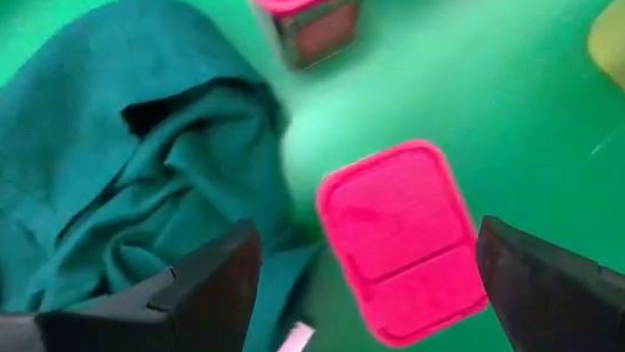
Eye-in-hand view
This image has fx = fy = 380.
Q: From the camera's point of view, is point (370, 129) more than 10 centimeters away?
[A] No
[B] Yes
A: [B] Yes
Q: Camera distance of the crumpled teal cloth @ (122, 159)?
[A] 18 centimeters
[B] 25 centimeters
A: [A] 18 centimeters
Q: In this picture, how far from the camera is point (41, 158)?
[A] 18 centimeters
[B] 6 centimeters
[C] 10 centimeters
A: [A] 18 centimeters
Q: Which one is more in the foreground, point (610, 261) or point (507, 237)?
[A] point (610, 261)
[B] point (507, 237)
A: [B] point (507, 237)
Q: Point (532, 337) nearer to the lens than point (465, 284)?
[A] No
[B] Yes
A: [B] Yes
